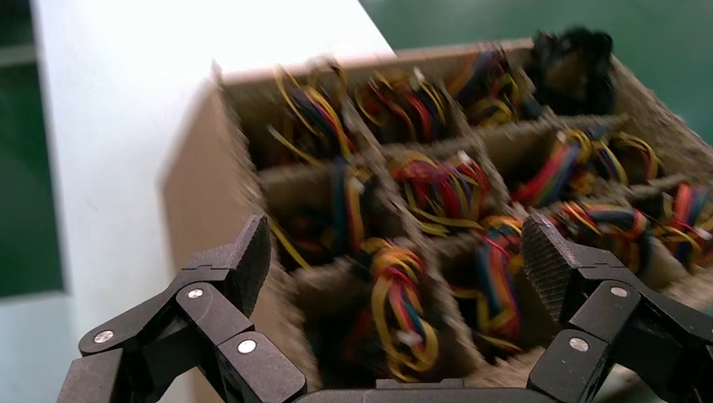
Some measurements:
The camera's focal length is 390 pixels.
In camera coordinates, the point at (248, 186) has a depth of 24.4 cm.
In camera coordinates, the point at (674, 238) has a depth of 29.9 cm.
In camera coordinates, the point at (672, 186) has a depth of 33.8 cm.
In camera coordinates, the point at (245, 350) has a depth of 8.1 cm.
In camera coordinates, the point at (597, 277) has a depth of 10.5 cm.
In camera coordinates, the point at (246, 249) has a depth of 12.4 cm.
